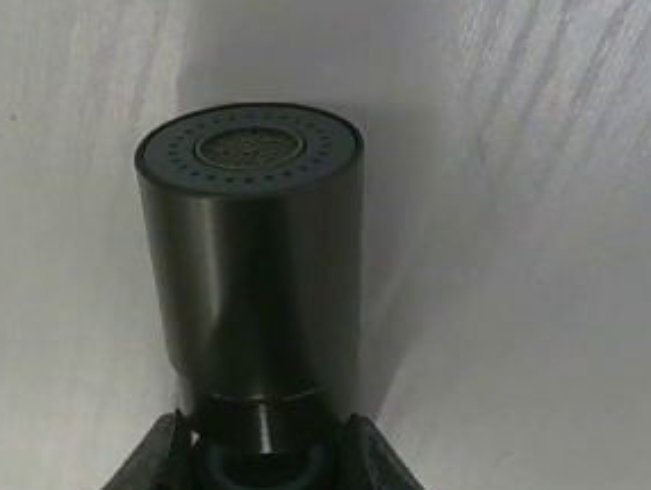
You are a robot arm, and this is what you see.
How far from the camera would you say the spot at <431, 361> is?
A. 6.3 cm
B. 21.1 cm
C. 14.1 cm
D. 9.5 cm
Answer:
C.
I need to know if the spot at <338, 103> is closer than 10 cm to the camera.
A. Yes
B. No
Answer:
B.
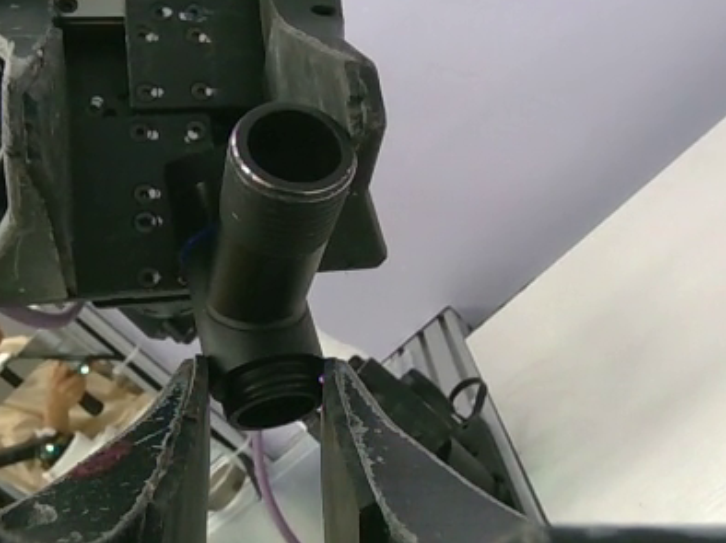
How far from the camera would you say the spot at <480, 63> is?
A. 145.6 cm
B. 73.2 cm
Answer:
B.
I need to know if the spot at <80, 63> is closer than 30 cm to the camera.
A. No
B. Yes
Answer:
B.
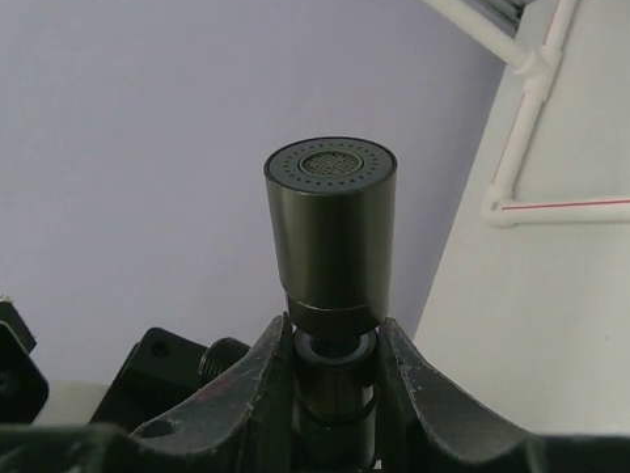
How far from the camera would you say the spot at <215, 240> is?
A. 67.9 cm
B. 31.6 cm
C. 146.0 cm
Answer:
A.
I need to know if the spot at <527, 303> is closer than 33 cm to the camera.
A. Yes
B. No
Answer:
B.
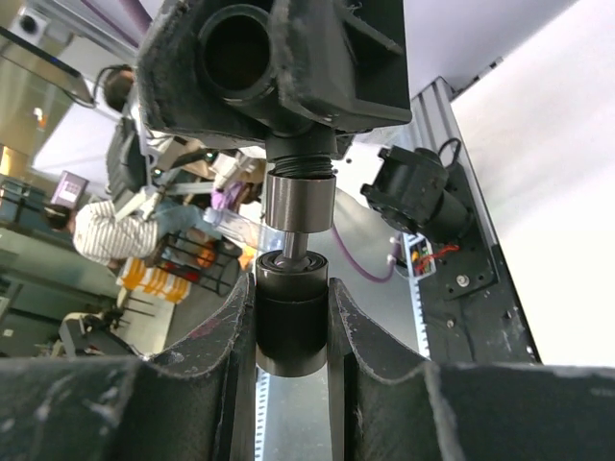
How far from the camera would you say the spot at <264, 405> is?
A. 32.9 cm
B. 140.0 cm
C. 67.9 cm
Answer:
C.
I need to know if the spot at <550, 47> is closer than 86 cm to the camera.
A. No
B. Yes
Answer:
B.
